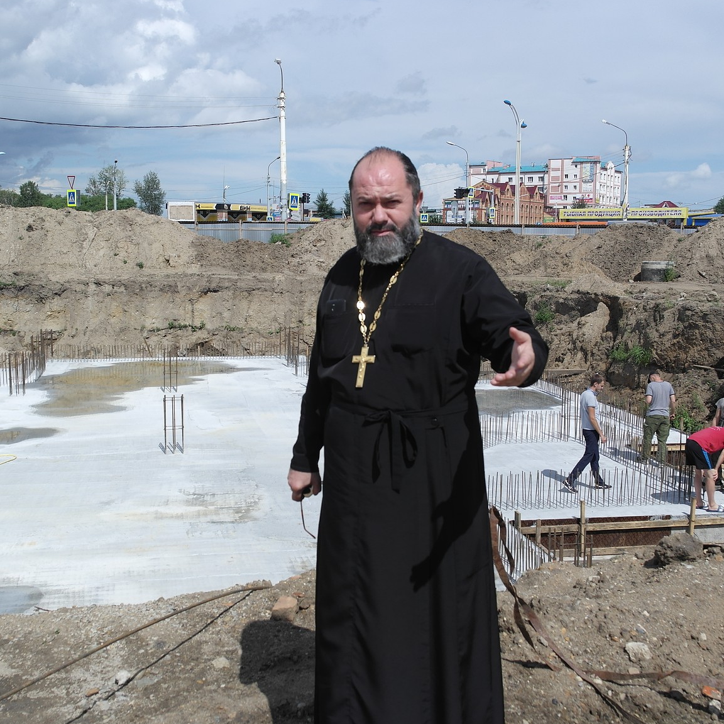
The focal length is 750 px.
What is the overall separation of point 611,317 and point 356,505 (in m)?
18.9

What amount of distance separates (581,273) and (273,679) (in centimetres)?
2613

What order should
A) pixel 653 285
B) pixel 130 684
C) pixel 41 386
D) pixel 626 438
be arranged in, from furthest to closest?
pixel 653 285
pixel 41 386
pixel 626 438
pixel 130 684

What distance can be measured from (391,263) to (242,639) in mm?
2247

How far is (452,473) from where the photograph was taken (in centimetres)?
251

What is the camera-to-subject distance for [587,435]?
9.20 m

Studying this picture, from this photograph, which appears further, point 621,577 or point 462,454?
point 621,577

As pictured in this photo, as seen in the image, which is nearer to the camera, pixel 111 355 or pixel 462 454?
pixel 462 454

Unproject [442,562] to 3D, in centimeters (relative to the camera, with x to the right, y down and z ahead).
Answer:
(27, 67, 250)

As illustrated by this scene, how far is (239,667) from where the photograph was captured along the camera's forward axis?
3.54 meters

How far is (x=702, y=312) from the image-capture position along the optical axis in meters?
16.6

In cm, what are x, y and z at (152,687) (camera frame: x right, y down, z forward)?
(-94, 146, 336)

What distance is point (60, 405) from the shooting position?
13650mm

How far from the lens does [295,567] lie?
6785 millimetres

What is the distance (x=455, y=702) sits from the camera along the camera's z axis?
2492 mm

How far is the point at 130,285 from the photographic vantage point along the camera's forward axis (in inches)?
1066

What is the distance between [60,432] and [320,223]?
23.2m

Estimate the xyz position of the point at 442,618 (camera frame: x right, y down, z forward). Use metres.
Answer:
(0.27, 0.85, 2.50)

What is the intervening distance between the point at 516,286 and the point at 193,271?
13.4 m

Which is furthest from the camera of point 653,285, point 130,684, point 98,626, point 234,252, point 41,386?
point 234,252

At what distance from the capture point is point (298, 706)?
314cm

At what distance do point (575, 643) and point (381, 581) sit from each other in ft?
6.04

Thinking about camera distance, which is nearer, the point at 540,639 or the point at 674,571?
the point at 540,639
